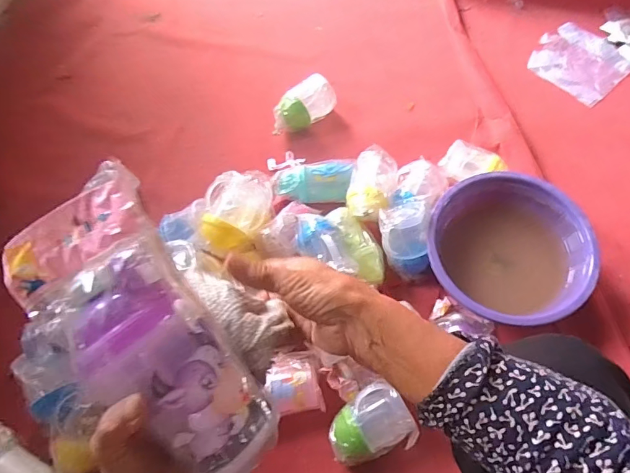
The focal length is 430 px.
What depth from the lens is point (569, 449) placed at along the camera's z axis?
246mm

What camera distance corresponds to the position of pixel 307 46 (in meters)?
1.160

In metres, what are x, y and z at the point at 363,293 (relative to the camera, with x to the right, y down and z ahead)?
(0.037, 0.042, 0.311)

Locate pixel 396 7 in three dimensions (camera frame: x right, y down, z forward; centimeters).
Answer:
(22.7, -62.2, 116.3)

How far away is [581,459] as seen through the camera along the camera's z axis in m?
0.242

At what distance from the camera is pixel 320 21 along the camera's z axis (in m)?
1.201

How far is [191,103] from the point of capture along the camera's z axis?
44.48 inches

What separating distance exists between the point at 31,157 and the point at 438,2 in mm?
1080

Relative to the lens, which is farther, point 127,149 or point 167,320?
point 127,149

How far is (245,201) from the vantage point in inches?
31.63

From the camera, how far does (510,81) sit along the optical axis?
1005 millimetres

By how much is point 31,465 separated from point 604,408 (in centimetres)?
83.9

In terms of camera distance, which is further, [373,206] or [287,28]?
[287,28]

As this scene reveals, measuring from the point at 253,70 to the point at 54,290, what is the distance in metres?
0.952

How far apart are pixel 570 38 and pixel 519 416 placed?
3.712ft

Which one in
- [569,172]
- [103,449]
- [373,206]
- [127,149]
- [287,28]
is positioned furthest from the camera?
[287,28]

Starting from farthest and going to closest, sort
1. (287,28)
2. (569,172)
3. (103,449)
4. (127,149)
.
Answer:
1. (287,28)
2. (127,149)
3. (569,172)
4. (103,449)

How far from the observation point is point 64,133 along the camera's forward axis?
107.8 centimetres

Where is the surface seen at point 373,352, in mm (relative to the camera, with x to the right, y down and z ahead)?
(44, 84, 307)

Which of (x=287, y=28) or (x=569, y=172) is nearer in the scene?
(x=569, y=172)

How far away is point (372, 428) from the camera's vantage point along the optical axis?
26.11 inches

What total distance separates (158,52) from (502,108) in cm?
89.5

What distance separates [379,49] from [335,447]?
0.932 m
